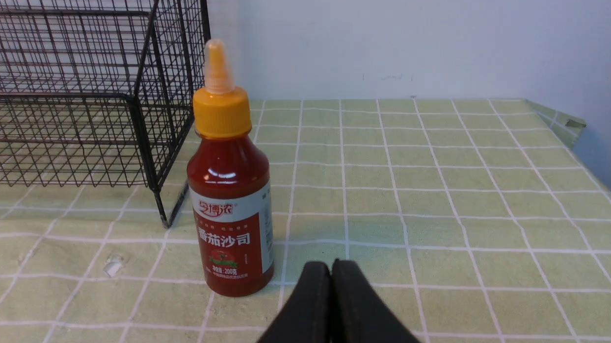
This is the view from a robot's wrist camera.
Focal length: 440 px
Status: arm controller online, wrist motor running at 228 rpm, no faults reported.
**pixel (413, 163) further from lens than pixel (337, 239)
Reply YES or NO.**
YES

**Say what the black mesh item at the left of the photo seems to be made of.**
It seems to be made of black metal wire.

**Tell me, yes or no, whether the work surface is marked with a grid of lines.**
Yes, it is.

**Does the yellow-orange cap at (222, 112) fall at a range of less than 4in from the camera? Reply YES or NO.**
NO

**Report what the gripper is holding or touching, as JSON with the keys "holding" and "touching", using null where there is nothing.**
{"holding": null, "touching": null}

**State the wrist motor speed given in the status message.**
228 rpm

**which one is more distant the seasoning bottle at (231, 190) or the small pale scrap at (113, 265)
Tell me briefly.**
The small pale scrap is further away.

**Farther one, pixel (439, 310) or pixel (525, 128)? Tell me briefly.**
The farther one is pixel (525, 128).

